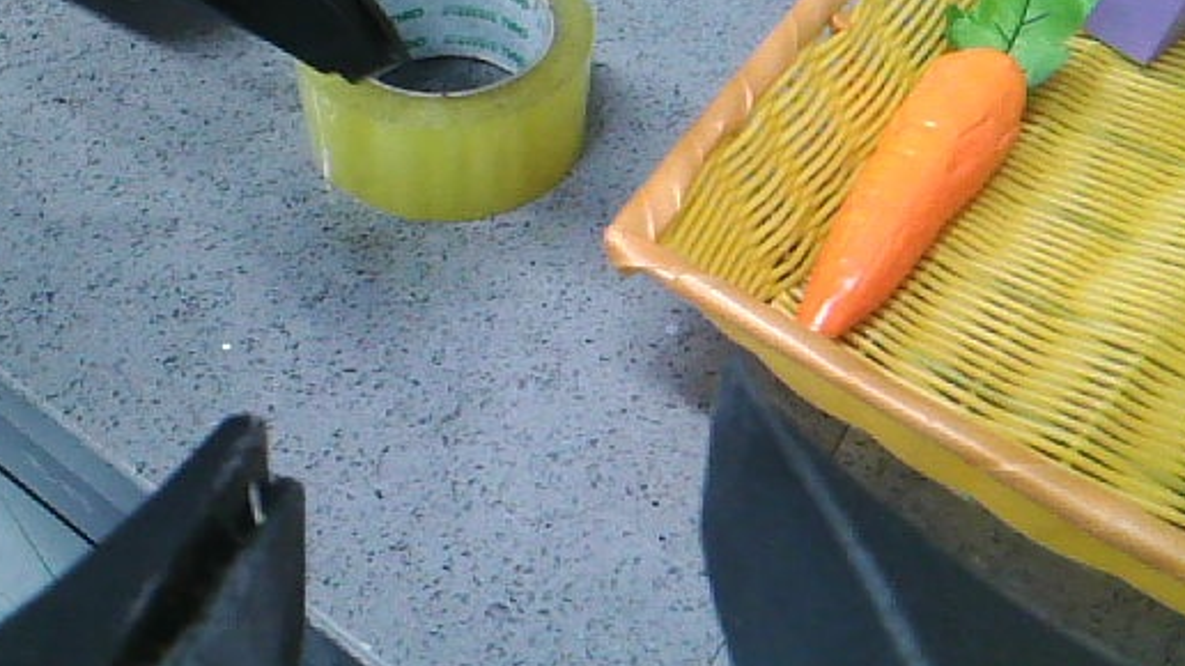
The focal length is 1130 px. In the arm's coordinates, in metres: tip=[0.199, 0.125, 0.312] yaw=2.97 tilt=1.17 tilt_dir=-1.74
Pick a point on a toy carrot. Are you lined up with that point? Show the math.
Toy carrot: pixel (942, 148)
Going straight down, the gripper lands: below the image
Offset right in the image ≈ 0.147 m
Offset up in the image ≈ 0.216 m
Image right, in the arm's axes = (cos(yaw), sin(yaw)) = (cos(2.97), sin(2.97)) = (-0.985, 0.171)
Image up, in the arm's axes = (-sin(yaw), cos(yaw)) = (-0.171, -0.985)
Move = offset right × image right + offset up × image up = 0.147 × (-0.985, 0.171) + 0.216 × (-0.171, -0.985) = (-0.182, -0.188) m
New position = tip + move = (0.199, 0.125) + (-0.182, -0.188) = (0.017, -0.063) m
Distance to move = √((-0.182)² + (-0.188)²) = 0.262 m
Lined up (within 0.02 m)? 0.262 ≥ 0.02, so no
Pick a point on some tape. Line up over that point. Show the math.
Tape: pixel (476, 150)
Going straight down, the gripper lands: below the image
Offset right in the image ≈ -0.008 m
Offset up in the image ≈ 0.225 m
Image right, in the arm's axes = (cos(yaw), sin(yaw)) = (cos(2.97), sin(2.97)) = (-0.985, 0.171)
Image up, in the arm's axes = (-sin(yaw), cos(yaw)) = (-0.171, -0.985)
Move = offset right × image right + offset up × image up = -0.008 × (-0.985, 0.171) + 0.225 × (-0.171, -0.985) = (-0.031, -0.223) m
New position = tip + move = (0.199, 0.125) + (-0.031, -0.223) = (0.168, -0.098) m
Distance to move = √((-0.031)² + (-0.223)²) = 0.225 m
Lined up before moving (within 0.02 m)? 0.225 ≥ 0.02, so no
